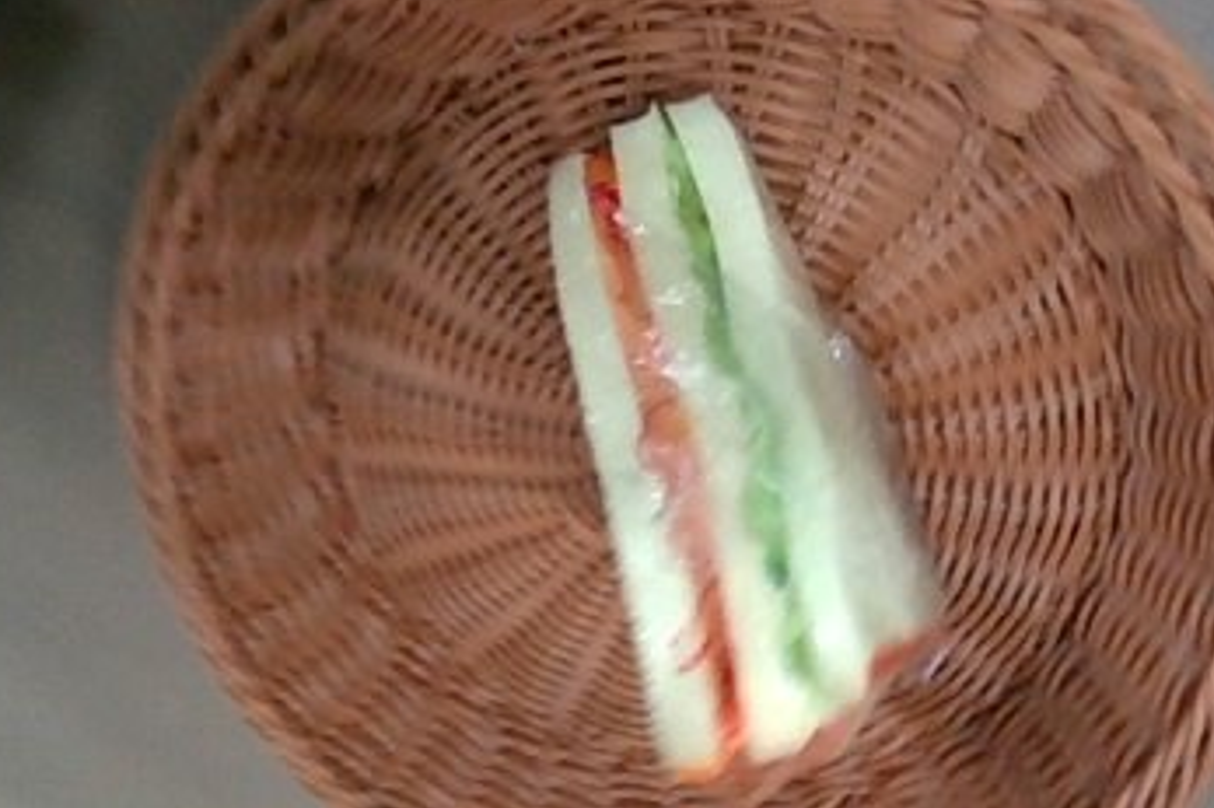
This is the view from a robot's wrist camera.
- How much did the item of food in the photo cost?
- Can't tell from the photo
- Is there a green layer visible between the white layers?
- Yes, there is
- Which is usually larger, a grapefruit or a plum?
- A grapefruit is usually larger than a plum.
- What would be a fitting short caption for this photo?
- Wrapped sandwich in a woven basket
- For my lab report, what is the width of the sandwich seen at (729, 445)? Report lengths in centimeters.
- 6.2 centimetres
